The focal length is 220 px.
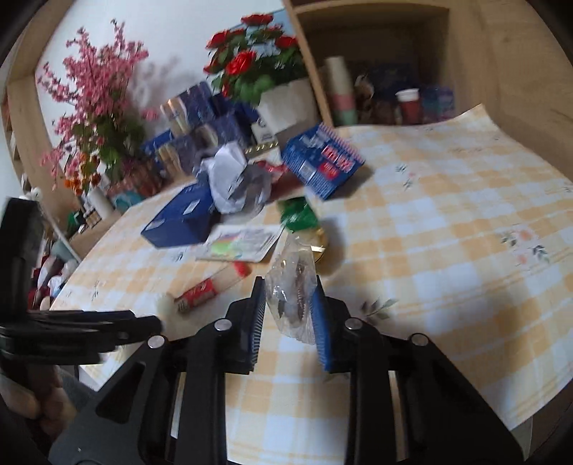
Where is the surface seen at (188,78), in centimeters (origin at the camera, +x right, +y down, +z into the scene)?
(-43.8, -67.1, 74.0)

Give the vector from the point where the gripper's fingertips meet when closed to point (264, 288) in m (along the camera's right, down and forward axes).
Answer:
(-0.013, -0.005, -0.014)

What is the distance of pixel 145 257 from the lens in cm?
31.7

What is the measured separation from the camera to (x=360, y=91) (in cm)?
57.0

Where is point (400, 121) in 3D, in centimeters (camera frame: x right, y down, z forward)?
(31.3, -29.9, 49.8)

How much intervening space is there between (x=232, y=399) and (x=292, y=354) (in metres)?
0.055

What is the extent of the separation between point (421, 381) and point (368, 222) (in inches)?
7.39

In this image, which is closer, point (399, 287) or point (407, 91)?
point (399, 287)

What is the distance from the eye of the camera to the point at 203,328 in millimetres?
74

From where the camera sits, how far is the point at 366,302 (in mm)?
150

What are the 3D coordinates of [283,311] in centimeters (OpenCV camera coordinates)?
(-0.2, 4.2, 10.7)

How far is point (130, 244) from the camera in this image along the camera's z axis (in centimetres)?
39.0

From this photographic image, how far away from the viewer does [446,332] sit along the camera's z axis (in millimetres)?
106

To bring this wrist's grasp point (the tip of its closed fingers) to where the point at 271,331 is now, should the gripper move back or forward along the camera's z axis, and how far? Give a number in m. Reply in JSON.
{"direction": "forward", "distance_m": 0.027}

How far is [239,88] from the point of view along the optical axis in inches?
17.43

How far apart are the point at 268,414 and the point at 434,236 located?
0.198 metres

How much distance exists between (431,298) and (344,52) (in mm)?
834

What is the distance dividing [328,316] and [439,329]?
9.4 cm

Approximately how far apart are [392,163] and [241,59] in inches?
14.77

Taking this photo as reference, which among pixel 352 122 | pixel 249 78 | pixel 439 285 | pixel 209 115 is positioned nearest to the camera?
pixel 439 285

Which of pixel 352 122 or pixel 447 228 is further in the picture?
pixel 352 122

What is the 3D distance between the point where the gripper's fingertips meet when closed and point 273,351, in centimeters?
5.3

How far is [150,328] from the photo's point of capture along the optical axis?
13.1 cm

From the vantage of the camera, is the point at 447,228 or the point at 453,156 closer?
the point at 447,228

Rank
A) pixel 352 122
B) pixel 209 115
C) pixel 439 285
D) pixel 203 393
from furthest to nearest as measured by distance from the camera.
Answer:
pixel 209 115 → pixel 352 122 → pixel 439 285 → pixel 203 393

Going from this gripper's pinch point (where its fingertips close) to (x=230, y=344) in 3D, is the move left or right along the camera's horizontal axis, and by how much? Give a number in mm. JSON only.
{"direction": "left", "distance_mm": 22}

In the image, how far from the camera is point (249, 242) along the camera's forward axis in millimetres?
252
